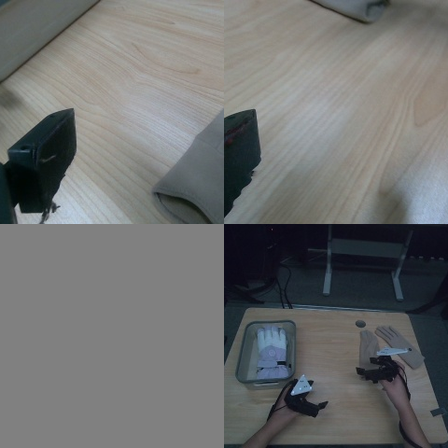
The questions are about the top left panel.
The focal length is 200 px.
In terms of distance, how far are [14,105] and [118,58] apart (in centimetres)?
13.8

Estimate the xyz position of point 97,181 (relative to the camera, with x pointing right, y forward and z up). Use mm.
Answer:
(-12, 171, -58)

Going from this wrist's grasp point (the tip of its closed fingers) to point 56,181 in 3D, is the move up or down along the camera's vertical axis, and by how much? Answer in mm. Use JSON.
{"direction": "down", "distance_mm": 19}

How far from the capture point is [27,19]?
0.910 ft

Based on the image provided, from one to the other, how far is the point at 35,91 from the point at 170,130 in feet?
0.57

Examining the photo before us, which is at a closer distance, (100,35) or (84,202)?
(84,202)

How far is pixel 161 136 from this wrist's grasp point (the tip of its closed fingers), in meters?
0.07

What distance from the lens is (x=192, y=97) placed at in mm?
188

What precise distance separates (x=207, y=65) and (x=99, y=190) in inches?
6.39

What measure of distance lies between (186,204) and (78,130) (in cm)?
11.9

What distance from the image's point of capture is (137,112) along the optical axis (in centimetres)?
19.8

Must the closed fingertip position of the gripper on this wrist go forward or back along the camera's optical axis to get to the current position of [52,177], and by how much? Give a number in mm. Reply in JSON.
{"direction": "back", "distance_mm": 35}

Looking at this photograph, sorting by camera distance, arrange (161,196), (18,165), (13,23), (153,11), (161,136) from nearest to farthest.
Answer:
(18,165), (161,196), (161,136), (13,23), (153,11)

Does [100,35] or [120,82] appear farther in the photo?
[100,35]

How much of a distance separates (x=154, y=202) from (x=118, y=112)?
9.1 cm

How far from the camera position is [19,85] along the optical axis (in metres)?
0.28

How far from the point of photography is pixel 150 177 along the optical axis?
0.16 m

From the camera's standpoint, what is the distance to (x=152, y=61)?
23.3cm

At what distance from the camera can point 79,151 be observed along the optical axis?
19.3 cm

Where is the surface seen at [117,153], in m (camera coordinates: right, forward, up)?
(0.005, 0.180, -0.037)

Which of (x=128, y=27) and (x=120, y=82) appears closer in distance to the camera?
(x=120, y=82)

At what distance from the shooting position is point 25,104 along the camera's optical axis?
25.3 centimetres

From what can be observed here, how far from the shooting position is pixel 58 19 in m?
0.31

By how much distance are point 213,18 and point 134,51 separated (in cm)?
11.0

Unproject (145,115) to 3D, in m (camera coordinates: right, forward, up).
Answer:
(0.032, 0.194, -0.003)

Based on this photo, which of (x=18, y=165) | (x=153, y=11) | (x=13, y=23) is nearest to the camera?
(x=18, y=165)

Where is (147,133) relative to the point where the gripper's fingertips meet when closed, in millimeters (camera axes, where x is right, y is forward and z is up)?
(12, 72, -13)
